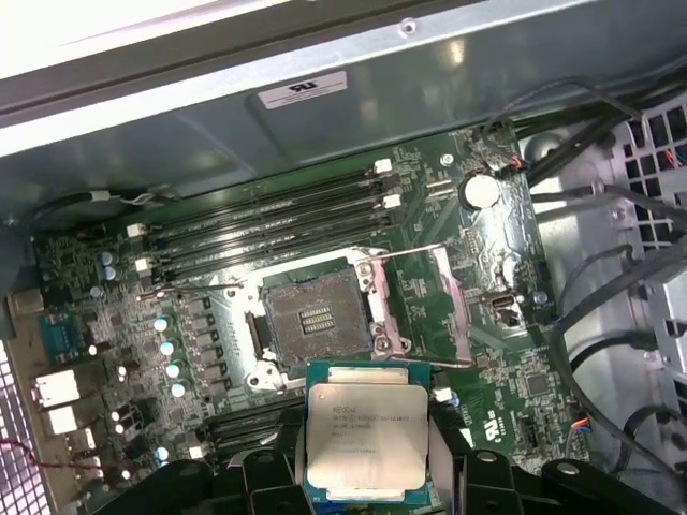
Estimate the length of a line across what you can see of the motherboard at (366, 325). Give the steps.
True size ≈ 30.4 cm
Edge pixels: (37, 386), (551, 291)
Size in the image = sqrt((551 - 37)^2 + (386 - 291)^2) = 523 px
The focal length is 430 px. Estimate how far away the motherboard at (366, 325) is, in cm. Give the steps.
Depth = focal length * true size / size in the image = 430 * 30.4 / 523 = 25.0 cm
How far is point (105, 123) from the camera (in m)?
0.111
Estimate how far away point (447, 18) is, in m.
0.107
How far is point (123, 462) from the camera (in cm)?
25.7
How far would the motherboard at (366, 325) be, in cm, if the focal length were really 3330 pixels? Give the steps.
Depth = focal length * true size / size in the image = 3330 * 30.4 / 523 = 193.6 cm
